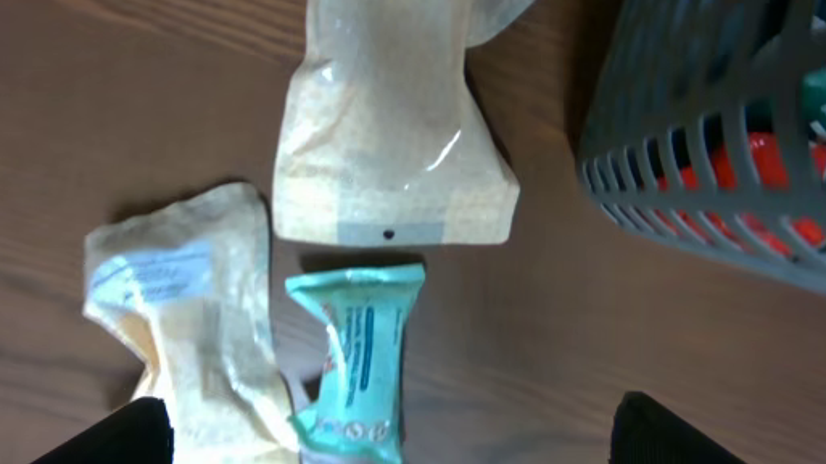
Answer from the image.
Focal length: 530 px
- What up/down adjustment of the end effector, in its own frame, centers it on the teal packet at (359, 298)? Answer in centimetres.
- Shift 9.8cm down.
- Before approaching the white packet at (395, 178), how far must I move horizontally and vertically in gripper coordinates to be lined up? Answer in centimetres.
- You'd move 2.1cm right and 3.2cm down.
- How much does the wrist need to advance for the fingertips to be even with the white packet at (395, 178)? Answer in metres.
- 0.230m more.
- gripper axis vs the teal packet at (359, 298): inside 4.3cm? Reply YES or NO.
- NO
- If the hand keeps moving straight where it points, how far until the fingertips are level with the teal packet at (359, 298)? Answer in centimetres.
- 19.9cm or so.
